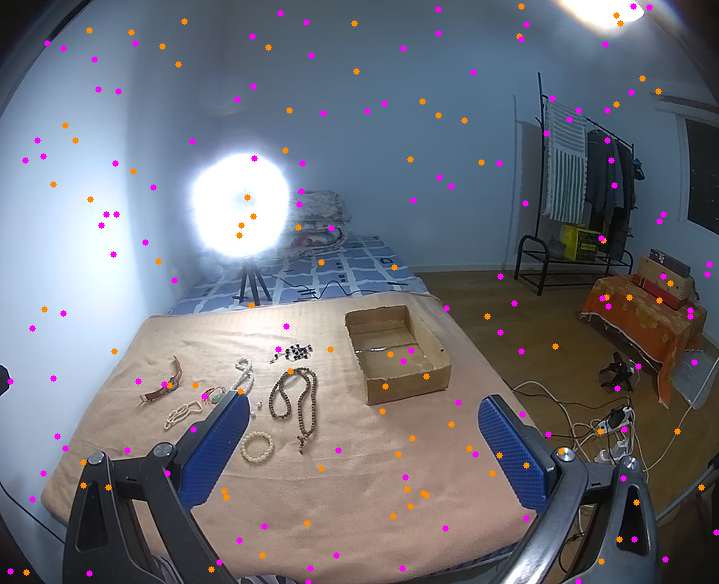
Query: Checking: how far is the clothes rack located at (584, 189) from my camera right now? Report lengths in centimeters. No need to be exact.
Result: 149 centimeters
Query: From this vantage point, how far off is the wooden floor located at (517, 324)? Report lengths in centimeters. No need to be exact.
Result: 137 centimeters
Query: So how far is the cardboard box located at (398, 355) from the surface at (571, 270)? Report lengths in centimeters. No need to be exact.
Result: 255 centimeters
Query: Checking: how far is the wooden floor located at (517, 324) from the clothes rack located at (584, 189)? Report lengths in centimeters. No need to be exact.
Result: 138 centimeters
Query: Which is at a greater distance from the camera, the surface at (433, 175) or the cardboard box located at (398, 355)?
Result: the surface at (433, 175)
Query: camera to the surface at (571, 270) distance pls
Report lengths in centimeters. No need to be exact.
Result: 213 centimeters
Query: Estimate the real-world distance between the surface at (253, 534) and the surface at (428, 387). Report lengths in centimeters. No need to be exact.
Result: 39 centimeters
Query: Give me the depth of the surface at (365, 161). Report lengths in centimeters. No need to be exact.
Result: 167 centimeters
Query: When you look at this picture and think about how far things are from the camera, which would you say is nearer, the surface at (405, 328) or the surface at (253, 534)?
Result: the surface at (253, 534)
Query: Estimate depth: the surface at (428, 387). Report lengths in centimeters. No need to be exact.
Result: 49 centimeters
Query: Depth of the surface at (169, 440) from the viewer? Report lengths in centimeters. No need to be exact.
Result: 38 centimeters
